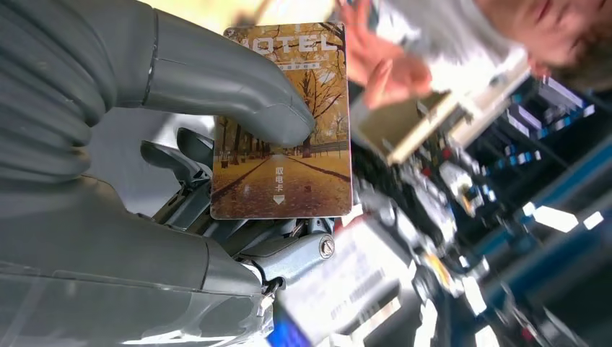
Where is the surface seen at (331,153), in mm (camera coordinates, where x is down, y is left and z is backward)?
(-9, -10, -122)

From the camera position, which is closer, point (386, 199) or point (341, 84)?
point (341, 84)

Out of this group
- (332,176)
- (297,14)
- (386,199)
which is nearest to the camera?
(332,176)

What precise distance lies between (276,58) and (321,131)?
1.46 inches

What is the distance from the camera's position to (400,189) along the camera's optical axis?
2.035 metres

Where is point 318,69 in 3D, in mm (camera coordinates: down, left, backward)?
(-44, -6, -127)

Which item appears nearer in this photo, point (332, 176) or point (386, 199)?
point (332, 176)

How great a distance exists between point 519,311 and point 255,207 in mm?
2295

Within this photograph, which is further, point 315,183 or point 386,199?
point 386,199

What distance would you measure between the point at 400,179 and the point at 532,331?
1.130 meters

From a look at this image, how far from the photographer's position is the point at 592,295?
2633mm

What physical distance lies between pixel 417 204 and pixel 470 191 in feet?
7.439

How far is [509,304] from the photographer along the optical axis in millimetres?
1891

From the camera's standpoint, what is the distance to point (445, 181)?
3.938m

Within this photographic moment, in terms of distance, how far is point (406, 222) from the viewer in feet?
6.147

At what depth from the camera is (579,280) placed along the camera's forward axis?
9.297 feet

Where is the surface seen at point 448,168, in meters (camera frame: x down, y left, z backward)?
(-0.114, -1.842, -3.980)

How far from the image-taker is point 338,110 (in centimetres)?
12.4

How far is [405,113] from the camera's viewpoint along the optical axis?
271.4cm

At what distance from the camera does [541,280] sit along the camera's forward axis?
10.196ft

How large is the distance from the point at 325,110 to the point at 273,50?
0.114 feet

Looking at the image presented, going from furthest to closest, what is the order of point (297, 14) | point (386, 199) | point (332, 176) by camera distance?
point (386, 199) > point (297, 14) > point (332, 176)

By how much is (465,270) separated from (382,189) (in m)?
0.697
